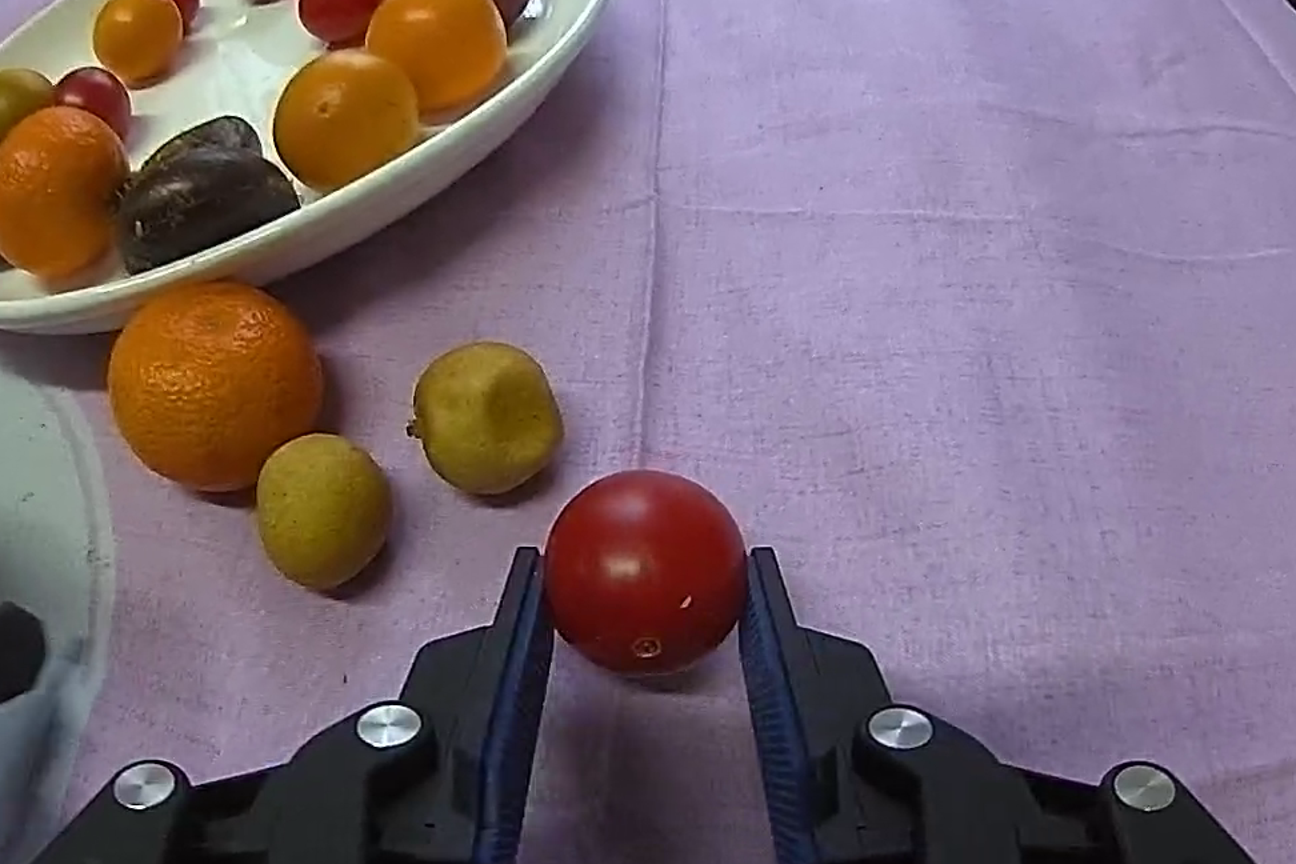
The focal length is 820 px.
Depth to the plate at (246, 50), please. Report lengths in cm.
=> 26.3cm
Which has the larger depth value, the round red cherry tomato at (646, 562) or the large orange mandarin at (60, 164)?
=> the large orange mandarin
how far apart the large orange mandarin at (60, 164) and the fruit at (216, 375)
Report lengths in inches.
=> 3.5in
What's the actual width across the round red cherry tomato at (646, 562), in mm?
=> 28mm
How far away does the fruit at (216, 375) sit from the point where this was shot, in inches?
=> 5.3in
